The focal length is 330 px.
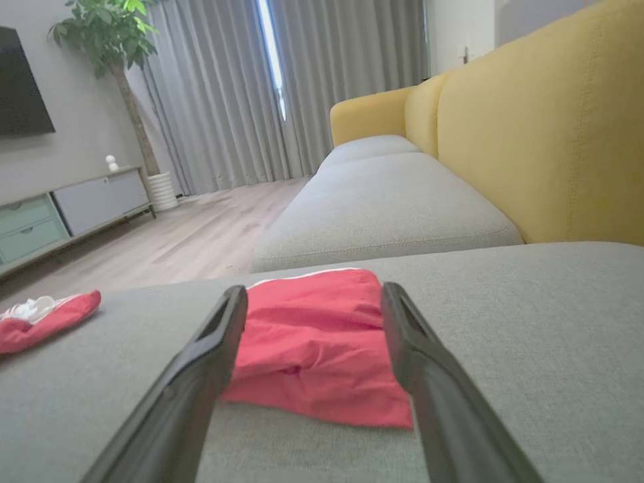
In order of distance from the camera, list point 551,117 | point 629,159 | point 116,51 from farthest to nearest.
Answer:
point 116,51 > point 551,117 > point 629,159

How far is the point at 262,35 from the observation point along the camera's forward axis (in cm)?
347.3

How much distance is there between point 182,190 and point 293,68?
6.379ft

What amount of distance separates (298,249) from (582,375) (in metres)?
0.52

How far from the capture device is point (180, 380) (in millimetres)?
71

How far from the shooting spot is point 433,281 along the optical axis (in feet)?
1.27

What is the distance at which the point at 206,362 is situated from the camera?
7.8 centimetres

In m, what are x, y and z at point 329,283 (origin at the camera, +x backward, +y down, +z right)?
(-0.312, 0.040, 0.007)

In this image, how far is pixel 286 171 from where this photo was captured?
3.90 m

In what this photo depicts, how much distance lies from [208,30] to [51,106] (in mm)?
1763

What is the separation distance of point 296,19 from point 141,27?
1.45 metres

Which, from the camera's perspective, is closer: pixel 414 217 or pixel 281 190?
pixel 414 217

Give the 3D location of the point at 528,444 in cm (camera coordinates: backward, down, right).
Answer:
(-19.1, 12.2, 12.5)

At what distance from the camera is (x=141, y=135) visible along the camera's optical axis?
3.21 meters

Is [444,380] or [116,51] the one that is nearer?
[444,380]

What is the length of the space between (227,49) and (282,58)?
0.59m

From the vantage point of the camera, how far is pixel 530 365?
24.5 cm

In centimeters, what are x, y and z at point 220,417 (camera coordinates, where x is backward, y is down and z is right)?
(-24.2, 13.6, -7.9)

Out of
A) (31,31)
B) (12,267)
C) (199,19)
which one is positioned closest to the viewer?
(12,267)

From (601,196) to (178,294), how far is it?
66.9 cm

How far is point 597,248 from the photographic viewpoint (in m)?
0.43

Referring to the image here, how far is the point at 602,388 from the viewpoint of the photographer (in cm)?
21.8

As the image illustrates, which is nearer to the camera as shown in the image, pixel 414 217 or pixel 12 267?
pixel 414 217
